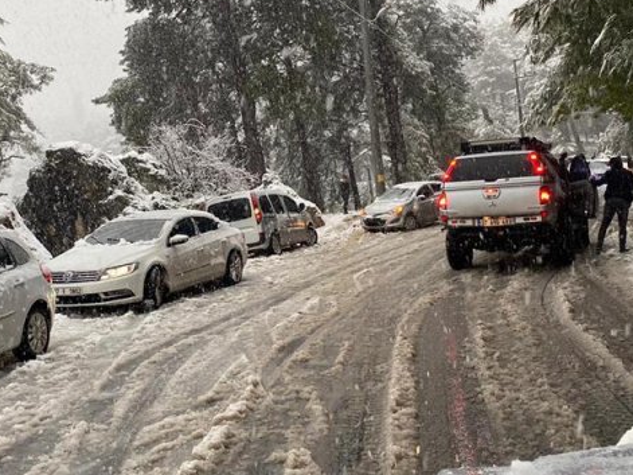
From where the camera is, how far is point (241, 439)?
17.2 ft

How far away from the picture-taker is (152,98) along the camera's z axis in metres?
34.9

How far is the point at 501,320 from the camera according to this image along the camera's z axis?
894cm

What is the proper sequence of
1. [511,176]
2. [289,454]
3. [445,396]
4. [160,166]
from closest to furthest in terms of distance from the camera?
[289,454] → [445,396] → [511,176] → [160,166]

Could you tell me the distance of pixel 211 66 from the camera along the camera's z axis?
34405 mm

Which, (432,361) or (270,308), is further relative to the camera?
(270,308)

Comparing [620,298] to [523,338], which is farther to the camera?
[620,298]

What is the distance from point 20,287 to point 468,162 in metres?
7.79

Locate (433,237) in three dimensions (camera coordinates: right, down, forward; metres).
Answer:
(3.04, -0.01, 20.37)

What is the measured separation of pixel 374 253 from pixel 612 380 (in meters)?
10.9

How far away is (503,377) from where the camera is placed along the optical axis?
6589 mm

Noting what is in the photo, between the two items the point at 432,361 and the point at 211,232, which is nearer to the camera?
the point at 432,361

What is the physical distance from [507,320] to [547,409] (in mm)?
3311

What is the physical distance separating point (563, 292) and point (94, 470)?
7520mm

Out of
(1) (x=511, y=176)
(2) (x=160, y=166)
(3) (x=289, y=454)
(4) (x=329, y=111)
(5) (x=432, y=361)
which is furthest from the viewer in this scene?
(4) (x=329, y=111)

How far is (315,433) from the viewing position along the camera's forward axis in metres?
5.32

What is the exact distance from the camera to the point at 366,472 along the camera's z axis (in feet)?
15.1

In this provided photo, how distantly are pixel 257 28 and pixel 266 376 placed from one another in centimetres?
2858

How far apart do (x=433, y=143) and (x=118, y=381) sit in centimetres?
3986

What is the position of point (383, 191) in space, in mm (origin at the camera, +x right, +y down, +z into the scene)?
(2347, -1631, 27209)

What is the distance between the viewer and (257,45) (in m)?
33.1

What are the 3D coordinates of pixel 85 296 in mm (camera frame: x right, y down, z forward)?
(-3465, 890, 11128)

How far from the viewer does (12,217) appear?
1673 centimetres
